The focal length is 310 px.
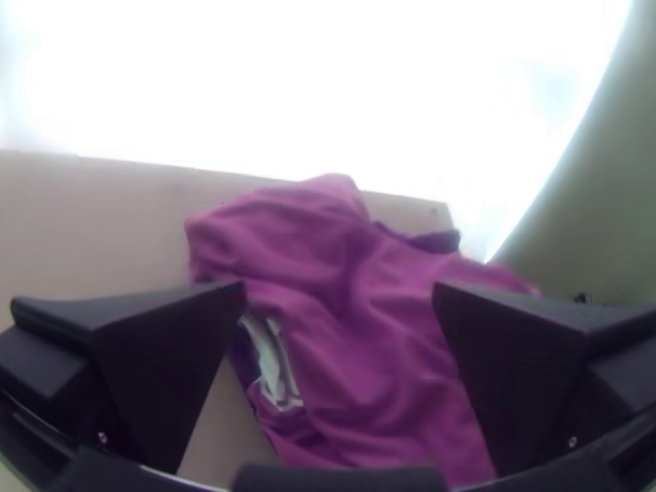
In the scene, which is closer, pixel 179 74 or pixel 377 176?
pixel 179 74

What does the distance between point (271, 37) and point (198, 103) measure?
17.6 cm

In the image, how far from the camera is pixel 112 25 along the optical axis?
0.342m

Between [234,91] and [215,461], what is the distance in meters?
0.494

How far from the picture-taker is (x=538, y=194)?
57.2 cm

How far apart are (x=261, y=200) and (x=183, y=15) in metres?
0.372

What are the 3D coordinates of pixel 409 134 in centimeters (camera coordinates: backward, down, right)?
(-49.1, -18.6, 13.7)

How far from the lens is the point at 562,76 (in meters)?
0.354

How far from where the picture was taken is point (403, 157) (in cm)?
52.7

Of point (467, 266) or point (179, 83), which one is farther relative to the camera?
point (179, 83)

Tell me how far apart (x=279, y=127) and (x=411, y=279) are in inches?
15.16

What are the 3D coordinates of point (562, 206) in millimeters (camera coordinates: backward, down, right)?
(-523, -69, 495)

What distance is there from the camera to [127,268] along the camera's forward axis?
0.800 feet

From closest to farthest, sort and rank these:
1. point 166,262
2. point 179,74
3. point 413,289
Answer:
point 413,289
point 166,262
point 179,74

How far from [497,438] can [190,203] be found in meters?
0.318

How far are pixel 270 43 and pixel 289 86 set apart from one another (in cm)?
7.7

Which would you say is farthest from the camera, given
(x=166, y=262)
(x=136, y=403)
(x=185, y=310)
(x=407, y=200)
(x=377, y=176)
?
(x=377, y=176)

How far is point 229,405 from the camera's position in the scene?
0.628 ft

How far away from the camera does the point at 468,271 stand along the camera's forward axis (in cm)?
23.5

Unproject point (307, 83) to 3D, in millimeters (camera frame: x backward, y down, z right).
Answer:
(-435, -249, -34)

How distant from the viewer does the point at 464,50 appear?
0.363m

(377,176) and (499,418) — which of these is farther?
(377,176)

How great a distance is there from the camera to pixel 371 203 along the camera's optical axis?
33.1cm
